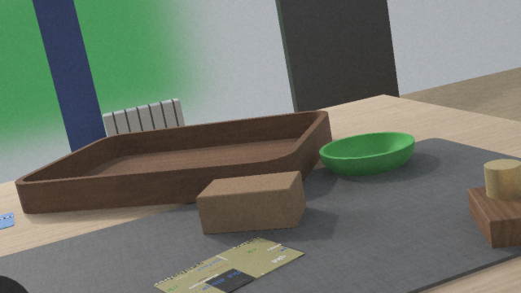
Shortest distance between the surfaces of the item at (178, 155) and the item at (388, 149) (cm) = 1.1
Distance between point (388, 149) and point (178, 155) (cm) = 26.9
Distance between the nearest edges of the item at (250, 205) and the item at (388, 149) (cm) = 6.5
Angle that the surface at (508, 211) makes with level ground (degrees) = 0
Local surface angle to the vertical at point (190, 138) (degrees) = 0
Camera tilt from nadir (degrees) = 77
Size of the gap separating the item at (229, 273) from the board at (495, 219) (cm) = 11.2
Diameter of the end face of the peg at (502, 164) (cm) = 2.2
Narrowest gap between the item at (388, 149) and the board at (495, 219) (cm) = 11.6
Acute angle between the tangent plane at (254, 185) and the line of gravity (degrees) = 90
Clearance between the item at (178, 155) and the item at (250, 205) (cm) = 3.4
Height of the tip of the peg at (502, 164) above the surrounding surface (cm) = 2.0
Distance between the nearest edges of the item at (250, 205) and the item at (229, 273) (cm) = 1.4
